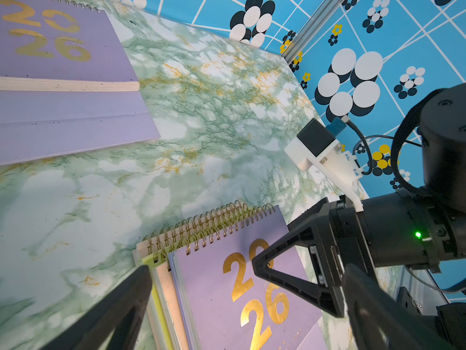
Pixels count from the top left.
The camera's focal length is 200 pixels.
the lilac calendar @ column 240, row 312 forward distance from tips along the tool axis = 4.2cm.
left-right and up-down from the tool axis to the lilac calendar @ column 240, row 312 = 0.2cm left / 11.1cm down.
